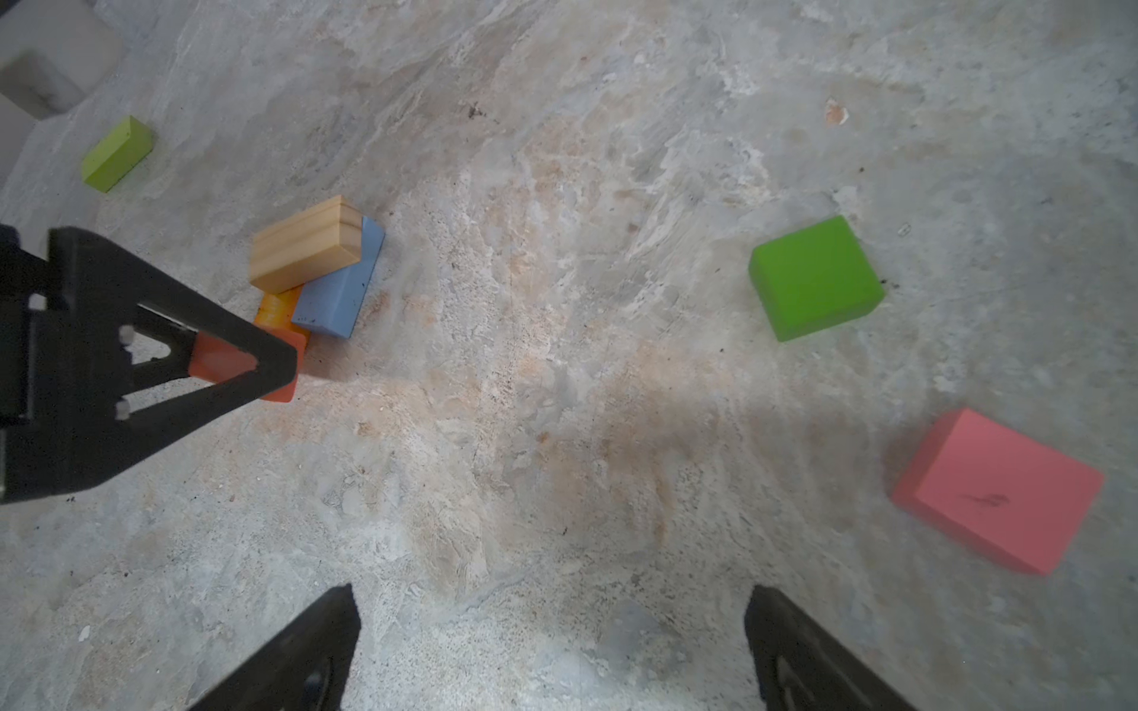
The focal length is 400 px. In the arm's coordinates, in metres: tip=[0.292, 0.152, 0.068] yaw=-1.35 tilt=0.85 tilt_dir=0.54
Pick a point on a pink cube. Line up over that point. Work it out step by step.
Pink cube: at (993, 487)
Going straight down, the gripper lands at: (597, 582)
Offset right in the image ≈ 0.113 m
Offset up in the image ≈ 0.027 m
Image right, in the arm's axes = (cos(yaw), sin(yaw)) = (cos(-1.35), sin(-1.35)) = (0.219, -0.976)
Image up, in the arm's axes = (-sin(yaw), cos(yaw)) = (0.976, 0.219)
Move = offset right × image right + offset up × image up = 0.113 × (0.219, -0.976) + 0.027 × (0.976, 0.219) = (0.051, -0.104) m
Target = tip + move = (0.292, 0.152) + (0.051, -0.104) = (0.343, 0.048) m
Length of the move = √(0.051² + (-0.104)²) = 0.116 m
Lined up before the move (within 0.02 m)? 0.116 ≥ 0.02, so no
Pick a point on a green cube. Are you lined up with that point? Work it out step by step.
Green cube: at (815, 282)
Going straight down, the gripper lands at: (597, 582)
Offset right in the image ≈ 0.083 m
Offset up in the image ≈ 0.089 m
Image right, in the arm's axes = (cos(yaw), sin(yaw)) = (cos(-1.35), sin(-1.35)) = (0.219, -0.976)
Image up, in the arm's axes = (-sin(yaw), cos(yaw)) = (0.976, 0.219)
Move = offset right × image right + offset up × image up = 0.083 × (0.219, -0.976) + 0.089 × (0.976, 0.219) = (0.105, -0.062) m
Target = tip + move = (0.292, 0.152) + (0.105, -0.062) = (0.397, 0.090) m
Length of the move = √(0.105² + (-0.062)²) = 0.122 m
Lined up (within 0.02 m)? 0.122 ≥ 0.02, so no
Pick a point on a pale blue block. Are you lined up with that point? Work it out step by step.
Pale blue block: at (329, 302)
Going straight down, the gripper lands at: (597, 582)
Offset right in the image ≈ -0.129 m
Offset up in the image ≈ 0.121 m
Image right, in the arm's axes = (cos(yaw), sin(yaw)) = (cos(-1.35), sin(-1.35)) = (0.219, -0.976)
Image up, in the arm's axes = (-sin(yaw), cos(yaw)) = (0.976, 0.219)
Move = offset right × image right + offset up × image up = -0.129 × (0.219, -0.976) + 0.121 × (0.976, 0.219) = (0.090, 0.152) m
Target = tip + move = (0.292, 0.152) + (0.090, 0.152) = (0.382, 0.304) m
Length of the move = √(0.090² + 0.152²) = 0.177 m
Lined up (within 0.02 m)? 0.177 ≥ 0.02, so no
